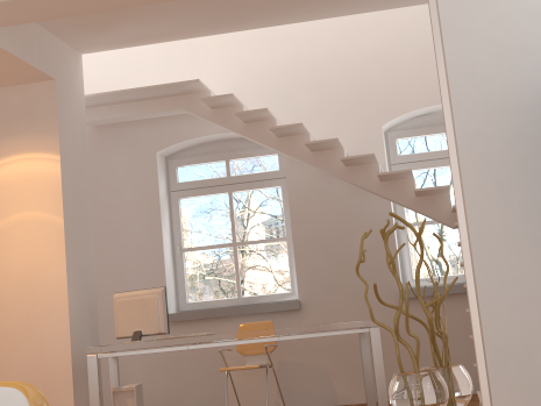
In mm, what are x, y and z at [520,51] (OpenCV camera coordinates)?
(869, -525, 3563)

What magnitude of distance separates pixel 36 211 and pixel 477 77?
5.69 meters

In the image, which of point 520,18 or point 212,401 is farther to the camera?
point 212,401

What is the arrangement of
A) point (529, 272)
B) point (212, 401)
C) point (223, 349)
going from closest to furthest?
1. point (529, 272)
2. point (223, 349)
3. point (212, 401)

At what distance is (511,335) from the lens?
3473 mm

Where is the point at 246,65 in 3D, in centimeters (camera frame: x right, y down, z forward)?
(-25, -139, 1040)

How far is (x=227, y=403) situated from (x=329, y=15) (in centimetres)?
384

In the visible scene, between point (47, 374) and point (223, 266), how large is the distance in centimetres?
419

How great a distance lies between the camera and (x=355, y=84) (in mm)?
10179

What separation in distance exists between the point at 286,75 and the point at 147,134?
1.55 metres

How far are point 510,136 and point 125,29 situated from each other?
5780mm

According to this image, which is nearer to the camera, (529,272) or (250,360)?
(529,272)

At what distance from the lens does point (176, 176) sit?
10741 millimetres

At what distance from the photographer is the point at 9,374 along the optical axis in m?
8.47

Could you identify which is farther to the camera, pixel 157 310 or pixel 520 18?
pixel 157 310

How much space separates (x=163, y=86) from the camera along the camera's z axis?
9.37 meters

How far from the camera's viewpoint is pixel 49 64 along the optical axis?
8569mm

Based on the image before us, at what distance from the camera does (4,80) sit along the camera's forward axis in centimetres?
855

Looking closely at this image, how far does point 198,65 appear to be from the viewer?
10.5 metres

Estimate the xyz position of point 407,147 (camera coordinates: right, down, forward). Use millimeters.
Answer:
(1612, -659, 12126)

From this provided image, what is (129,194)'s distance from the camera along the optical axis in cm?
1046

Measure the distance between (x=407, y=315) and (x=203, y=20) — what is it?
18.4 feet

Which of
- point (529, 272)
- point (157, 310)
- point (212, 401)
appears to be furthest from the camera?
point (212, 401)
